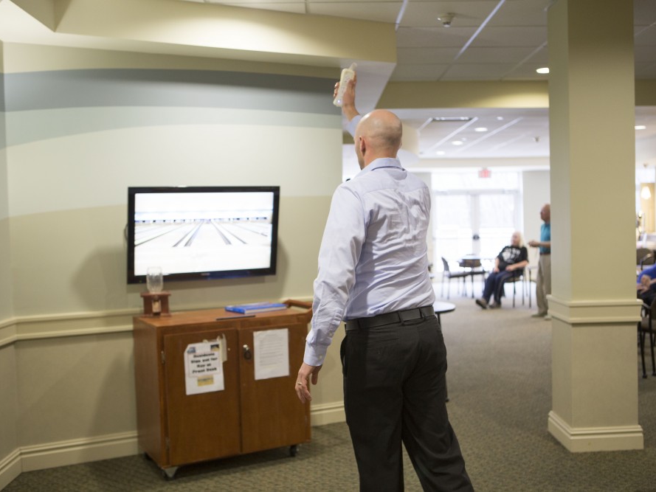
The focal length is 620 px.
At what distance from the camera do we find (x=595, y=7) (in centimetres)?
390

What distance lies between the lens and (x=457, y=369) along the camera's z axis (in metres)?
6.41

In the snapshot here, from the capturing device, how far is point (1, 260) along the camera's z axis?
3.84 m

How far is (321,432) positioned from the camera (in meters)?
4.55

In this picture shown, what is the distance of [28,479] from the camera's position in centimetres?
385

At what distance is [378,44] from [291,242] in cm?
162

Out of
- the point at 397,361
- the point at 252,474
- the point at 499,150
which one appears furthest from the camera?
the point at 499,150

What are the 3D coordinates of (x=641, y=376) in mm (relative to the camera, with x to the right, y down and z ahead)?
(2950, 1229, 5809)

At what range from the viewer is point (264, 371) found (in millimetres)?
3993

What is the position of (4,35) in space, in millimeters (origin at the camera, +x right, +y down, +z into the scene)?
(-1903, -1241, 3721)

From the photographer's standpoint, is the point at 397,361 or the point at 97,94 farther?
the point at 97,94

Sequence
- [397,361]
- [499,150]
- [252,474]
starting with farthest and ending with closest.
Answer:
1. [499,150]
2. [252,474]
3. [397,361]

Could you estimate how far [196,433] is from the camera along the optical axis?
3.81 meters

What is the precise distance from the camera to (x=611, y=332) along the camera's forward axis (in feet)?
13.0

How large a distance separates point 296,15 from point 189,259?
1.85 metres

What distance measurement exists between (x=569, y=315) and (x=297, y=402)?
183 centimetres

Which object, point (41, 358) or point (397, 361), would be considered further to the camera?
point (41, 358)

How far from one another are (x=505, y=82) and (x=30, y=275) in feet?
17.6

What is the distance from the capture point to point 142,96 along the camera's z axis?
13.9ft

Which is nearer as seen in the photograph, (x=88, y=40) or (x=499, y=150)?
(x=88, y=40)

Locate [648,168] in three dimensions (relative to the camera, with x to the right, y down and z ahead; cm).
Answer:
(687, -166, 1324)

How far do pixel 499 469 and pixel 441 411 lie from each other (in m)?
1.58

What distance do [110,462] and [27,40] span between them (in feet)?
8.90
